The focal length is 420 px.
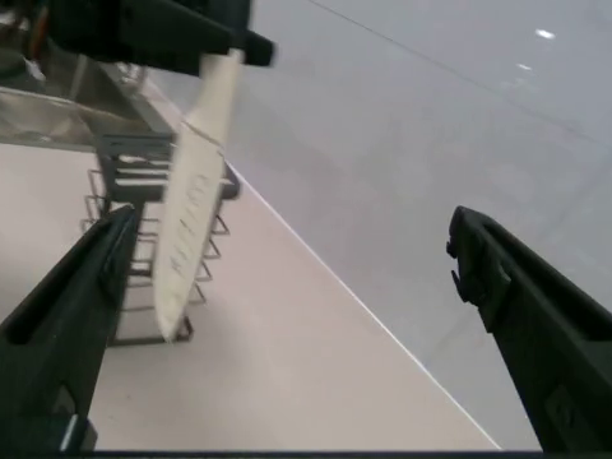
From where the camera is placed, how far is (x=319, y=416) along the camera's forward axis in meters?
0.468

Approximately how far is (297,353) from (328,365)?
0.043 meters

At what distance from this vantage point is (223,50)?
19.2 cm

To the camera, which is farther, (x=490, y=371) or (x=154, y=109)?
(x=154, y=109)

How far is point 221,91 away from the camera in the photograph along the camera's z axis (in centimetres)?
19.6

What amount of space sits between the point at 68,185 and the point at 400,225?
545 millimetres

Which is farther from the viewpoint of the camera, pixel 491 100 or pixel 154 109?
pixel 154 109

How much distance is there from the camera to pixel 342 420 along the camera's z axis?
479 mm

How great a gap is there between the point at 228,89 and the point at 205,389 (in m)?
0.337

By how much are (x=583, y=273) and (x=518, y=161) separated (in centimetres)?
16.9

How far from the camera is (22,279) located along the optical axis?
1.409 feet

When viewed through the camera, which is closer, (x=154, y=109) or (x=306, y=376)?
(x=306, y=376)

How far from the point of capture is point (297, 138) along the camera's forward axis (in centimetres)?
90.0

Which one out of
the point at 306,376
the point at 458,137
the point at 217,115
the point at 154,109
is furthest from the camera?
the point at 154,109

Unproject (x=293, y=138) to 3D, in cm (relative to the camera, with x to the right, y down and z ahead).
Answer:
(-2.9, -19.9, 90.9)

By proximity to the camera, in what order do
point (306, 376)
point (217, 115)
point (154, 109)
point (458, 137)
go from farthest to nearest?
point (154, 109) → point (458, 137) → point (306, 376) → point (217, 115)

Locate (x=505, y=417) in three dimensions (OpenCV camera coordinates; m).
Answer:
(0.288, 0.274, 0.630)

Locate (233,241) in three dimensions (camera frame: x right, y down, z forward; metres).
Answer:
(-0.119, 0.020, 0.669)

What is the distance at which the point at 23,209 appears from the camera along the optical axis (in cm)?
51.6

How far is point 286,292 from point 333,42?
510mm

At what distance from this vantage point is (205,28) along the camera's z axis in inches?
7.53

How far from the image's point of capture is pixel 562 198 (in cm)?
57.4

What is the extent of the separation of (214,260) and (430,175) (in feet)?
1.223
